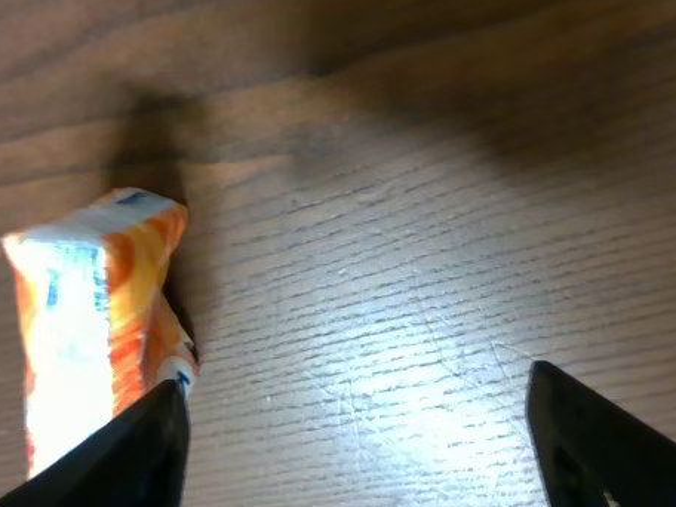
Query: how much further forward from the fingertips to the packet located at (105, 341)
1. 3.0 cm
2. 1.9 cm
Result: 2
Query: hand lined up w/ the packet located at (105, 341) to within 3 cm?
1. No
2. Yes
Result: 1
